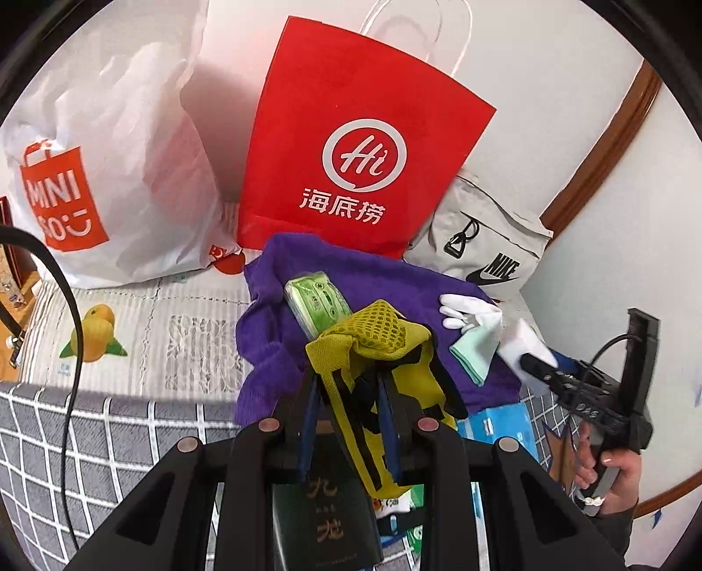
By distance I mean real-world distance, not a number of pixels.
### How far is point (206, 164) to point (454, 410)? No need to be exact. Don't use digits.
two hundred ninety-one millimetres

### Would you say point (425, 456) or point (206, 164) is farther from the camera?
point (206, 164)

### Now determine: point (163, 475) or point (252, 374), which is farther from the camera?
point (252, 374)

### Let me know the depth of point (160, 241). No need to be exact. Don't use digits.
one hundred ninety-six millimetres

### How far is point (284, 339) from me, looking through this camera? No need to be exact. Don't use digits.
two hundred sixty-one millimetres

### I'd like the distance from the camera to point (454, 410). No need to be exact. Don't use digits.
one hundred thirty-five millimetres

